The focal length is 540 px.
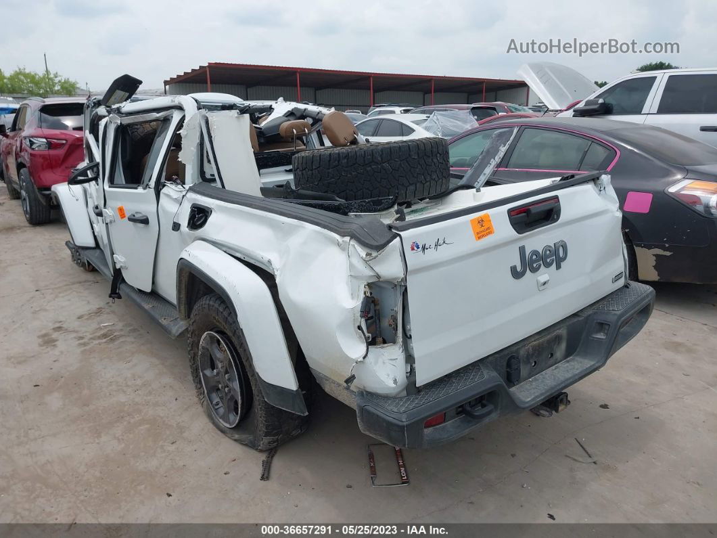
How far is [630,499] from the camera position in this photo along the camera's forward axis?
2.48 meters

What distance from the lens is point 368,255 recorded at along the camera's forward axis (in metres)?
1.96

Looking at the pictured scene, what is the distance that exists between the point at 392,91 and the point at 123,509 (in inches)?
1492

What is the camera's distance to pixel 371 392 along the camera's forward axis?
6.87ft

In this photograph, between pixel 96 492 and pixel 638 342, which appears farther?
pixel 638 342

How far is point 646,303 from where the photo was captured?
9.63ft

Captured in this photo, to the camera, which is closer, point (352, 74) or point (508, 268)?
point (508, 268)

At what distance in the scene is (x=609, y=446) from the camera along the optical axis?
9.43ft

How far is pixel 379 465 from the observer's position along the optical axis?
2.77 meters

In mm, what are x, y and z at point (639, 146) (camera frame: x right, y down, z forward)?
(2374, -1035, 4563)

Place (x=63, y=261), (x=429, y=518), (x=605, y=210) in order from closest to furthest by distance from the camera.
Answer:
(x=429, y=518) < (x=605, y=210) < (x=63, y=261)

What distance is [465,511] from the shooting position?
2.44m

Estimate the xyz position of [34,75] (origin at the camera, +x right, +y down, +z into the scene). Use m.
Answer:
(-40.84, -24.41, 68.12)

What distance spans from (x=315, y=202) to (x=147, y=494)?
1632mm

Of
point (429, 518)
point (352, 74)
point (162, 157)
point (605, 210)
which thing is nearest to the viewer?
point (429, 518)

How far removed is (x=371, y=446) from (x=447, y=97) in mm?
40558

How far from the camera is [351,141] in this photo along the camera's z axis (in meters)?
4.05

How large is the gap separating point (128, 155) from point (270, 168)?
42.6 inches

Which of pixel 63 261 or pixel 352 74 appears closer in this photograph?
pixel 63 261

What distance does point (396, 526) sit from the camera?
2.37 m

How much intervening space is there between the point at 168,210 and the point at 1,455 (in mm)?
1612

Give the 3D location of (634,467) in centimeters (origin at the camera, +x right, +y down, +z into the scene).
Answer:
(138, 99, 271)

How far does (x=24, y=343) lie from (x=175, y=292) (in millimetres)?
1838
